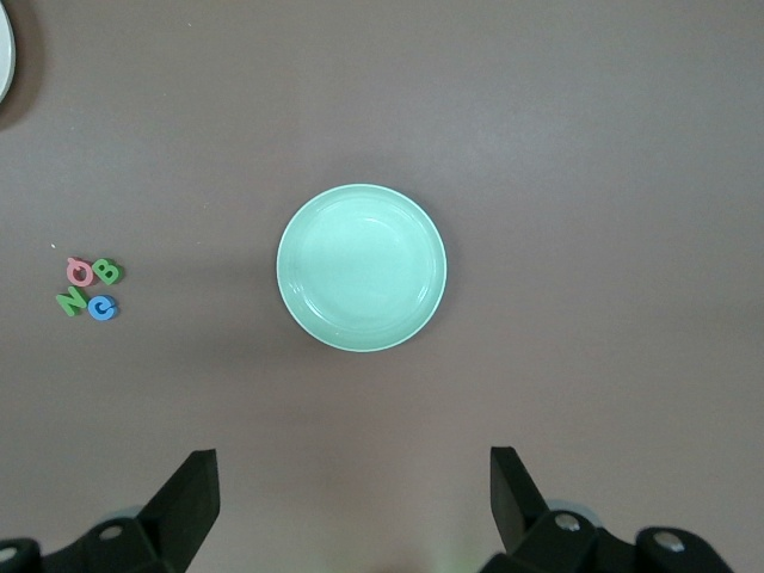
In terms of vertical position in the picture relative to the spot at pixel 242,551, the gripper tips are further up.
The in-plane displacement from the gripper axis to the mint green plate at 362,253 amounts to 12 mm left and 55 mm up.
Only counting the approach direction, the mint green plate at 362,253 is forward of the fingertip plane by 402 mm.
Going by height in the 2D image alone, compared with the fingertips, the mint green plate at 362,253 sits higher.
